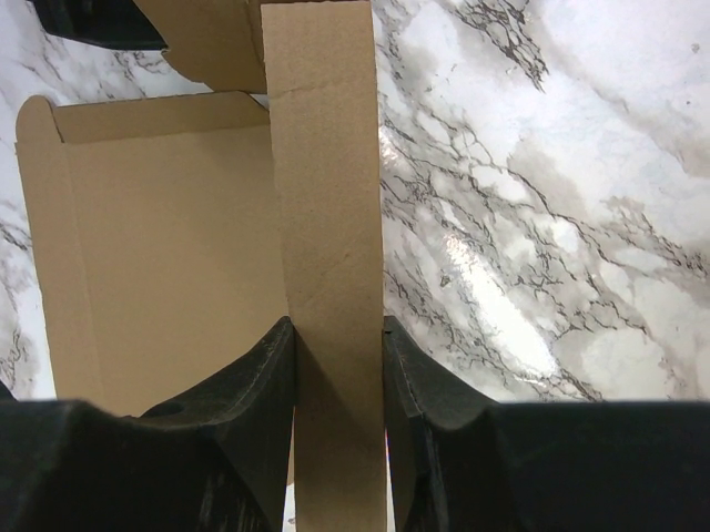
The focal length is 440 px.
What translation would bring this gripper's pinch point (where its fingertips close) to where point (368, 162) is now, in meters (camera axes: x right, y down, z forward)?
(0.009, -0.048, -0.030)

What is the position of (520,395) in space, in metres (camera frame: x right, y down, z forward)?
(0.097, 0.076, 0.258)

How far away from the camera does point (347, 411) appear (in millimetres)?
132

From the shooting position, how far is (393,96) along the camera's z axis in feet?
0.790

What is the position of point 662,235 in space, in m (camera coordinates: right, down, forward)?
(0.170, -0.018, 0.241)

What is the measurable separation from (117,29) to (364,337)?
130mm

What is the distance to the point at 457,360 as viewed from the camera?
0.258 metres

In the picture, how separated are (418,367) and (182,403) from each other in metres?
0.048

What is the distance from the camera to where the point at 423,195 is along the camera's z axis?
0.247m

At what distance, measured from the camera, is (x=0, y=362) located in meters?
0.280

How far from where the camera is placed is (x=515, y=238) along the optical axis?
0.809 feet

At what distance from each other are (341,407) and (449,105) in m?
0.179

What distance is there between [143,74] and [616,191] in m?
0.276

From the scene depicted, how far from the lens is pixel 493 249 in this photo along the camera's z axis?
0.815 feet

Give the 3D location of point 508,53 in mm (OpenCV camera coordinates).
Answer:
(82, -116, 234)

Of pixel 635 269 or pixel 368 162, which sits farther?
pixel 635 269

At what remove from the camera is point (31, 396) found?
0.924ft

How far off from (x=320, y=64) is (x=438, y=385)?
86 millimetres

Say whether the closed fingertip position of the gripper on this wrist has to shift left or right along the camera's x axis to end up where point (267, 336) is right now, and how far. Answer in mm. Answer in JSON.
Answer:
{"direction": "left", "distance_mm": 19}

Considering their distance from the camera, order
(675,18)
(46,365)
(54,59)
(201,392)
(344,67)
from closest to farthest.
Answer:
1. (201,392)
2. (344,67)
3. (675,18)
4. (54,59)
5. (46,365)

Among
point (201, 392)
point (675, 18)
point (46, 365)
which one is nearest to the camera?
point (201, 392)

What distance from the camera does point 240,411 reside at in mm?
70

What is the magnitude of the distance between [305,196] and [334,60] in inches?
1.44

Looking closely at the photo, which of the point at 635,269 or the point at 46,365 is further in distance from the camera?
the point at 46,365

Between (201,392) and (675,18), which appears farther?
(675,18)

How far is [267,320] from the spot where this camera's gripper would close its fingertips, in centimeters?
12.2

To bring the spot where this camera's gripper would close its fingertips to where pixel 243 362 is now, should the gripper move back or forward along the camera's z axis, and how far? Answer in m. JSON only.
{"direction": "back", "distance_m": 0.049}
